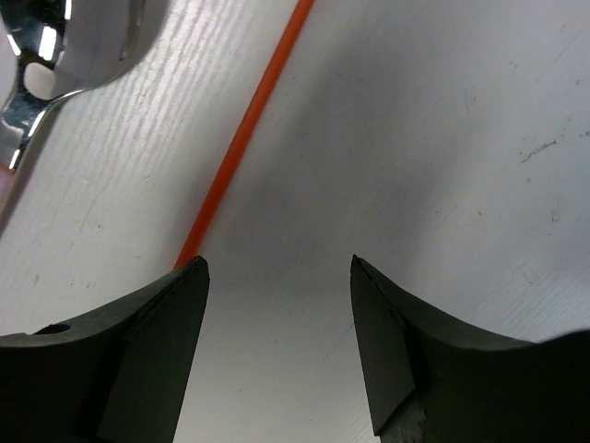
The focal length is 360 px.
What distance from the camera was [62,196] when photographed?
0.142 metres

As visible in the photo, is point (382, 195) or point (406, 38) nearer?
point (406, 38)

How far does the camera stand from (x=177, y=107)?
0.429ft

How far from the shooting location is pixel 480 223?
0.164 m

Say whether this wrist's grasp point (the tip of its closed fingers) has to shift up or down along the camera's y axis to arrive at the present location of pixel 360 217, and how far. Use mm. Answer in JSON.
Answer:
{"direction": "up", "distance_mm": 21}

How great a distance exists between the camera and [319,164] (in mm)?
145

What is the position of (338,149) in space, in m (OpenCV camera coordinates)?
(0.017, -0.031, 0.143)

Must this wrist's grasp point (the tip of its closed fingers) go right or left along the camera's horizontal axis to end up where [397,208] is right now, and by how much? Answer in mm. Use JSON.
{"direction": "right", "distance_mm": 51}

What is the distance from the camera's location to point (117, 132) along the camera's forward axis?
133mm

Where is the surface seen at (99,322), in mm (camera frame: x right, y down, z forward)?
(-44, 22, 81)

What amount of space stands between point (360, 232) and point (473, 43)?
0.273 feet

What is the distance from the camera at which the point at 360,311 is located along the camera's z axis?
0.431 feet

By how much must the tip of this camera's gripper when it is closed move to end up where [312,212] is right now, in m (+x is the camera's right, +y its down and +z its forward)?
(0.013, -0.023, 0.005)

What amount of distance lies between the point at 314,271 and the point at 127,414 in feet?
0.336

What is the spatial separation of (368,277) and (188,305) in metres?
0.061

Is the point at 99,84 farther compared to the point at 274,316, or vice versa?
the point at 274,316

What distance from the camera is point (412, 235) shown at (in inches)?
6.44

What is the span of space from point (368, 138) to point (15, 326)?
181 millimetres

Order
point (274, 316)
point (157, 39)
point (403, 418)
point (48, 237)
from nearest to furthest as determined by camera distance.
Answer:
1. point (403, 418)
2. point (157, 39)
3. point (48, 237)
4. point (274, 316)

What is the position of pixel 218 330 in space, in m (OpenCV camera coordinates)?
(-0.038, 0.051, 0.178)

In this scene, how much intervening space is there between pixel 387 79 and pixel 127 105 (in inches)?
3.75

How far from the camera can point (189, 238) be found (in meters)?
0.154

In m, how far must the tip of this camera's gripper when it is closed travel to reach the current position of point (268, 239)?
0.015

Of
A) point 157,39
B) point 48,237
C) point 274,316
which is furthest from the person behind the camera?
point 274,316

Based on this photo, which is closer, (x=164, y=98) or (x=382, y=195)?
(x=164, y=98)

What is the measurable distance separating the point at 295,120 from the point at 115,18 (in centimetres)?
6.5

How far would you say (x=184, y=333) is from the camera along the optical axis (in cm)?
11.7
